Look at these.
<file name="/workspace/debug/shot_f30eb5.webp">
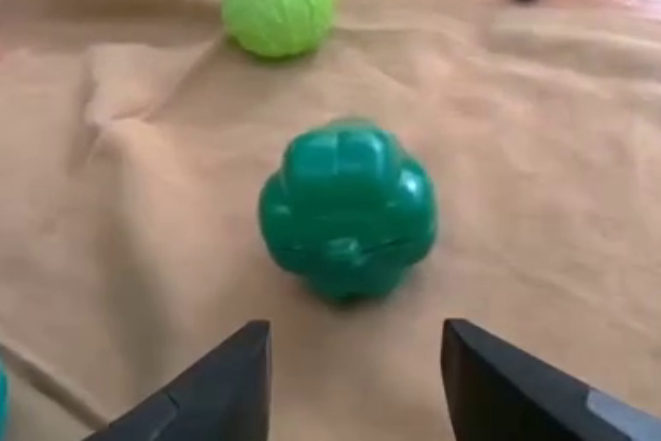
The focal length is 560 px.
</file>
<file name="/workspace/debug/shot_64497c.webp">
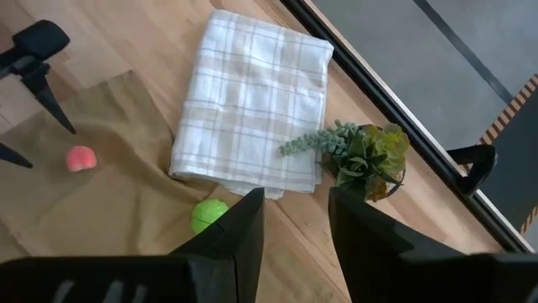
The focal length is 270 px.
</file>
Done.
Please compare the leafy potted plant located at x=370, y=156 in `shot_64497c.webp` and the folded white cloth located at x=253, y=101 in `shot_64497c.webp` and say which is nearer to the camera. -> the leafy potted plant
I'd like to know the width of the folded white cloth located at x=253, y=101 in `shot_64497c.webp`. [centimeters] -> It measures about 19.9 cm.
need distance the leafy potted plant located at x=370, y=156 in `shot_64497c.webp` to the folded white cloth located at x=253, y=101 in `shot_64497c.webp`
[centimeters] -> Estimated: 17.5 cm.
